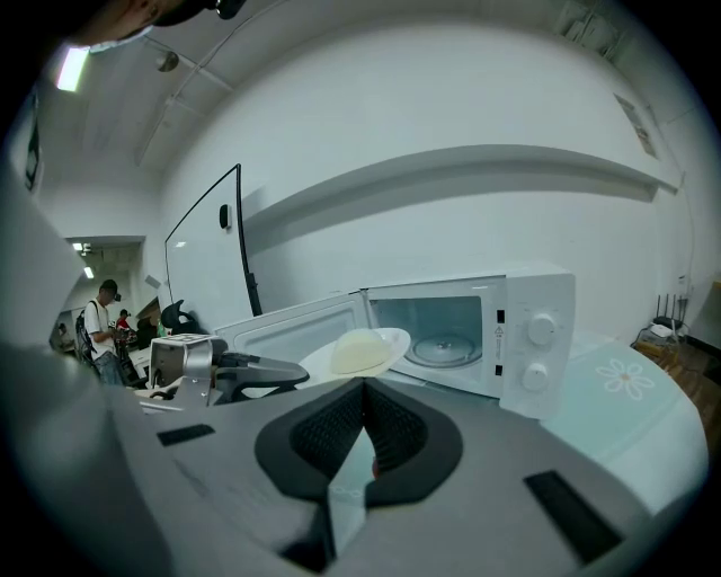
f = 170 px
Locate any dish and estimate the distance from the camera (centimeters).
393,343, 23.2 centimeters
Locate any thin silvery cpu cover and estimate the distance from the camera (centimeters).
not in view
